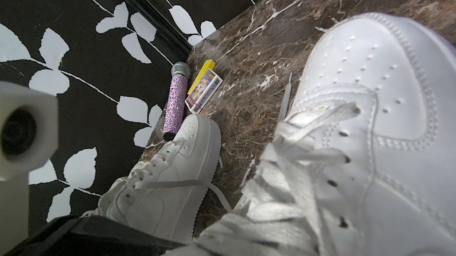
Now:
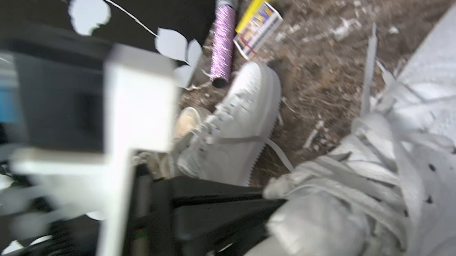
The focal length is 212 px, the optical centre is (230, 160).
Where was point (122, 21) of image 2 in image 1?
[82, 91]
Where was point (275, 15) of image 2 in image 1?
[216, 78]
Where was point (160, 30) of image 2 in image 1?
[122, 98]
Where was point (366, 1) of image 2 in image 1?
[281, 60]
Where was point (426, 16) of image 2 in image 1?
hidden
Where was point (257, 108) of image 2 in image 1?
[194, 153]
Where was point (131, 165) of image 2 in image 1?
moved
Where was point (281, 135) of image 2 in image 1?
[221, 177]
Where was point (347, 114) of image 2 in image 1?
hidden
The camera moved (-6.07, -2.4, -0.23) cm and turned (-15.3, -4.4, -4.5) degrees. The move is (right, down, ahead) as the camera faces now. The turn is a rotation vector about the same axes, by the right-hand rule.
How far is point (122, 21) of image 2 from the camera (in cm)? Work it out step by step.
Match in image 1: (82, 91)
Lens distortion: small, but non-square pixels can throw off triangulation
Depth ≈ 50.9 cm
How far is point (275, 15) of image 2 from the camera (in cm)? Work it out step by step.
Match in image 1: (216, 78)
Lens distortion: small, but non-square pixels can throw off triangulation
Depth ≈ 37.3 cm
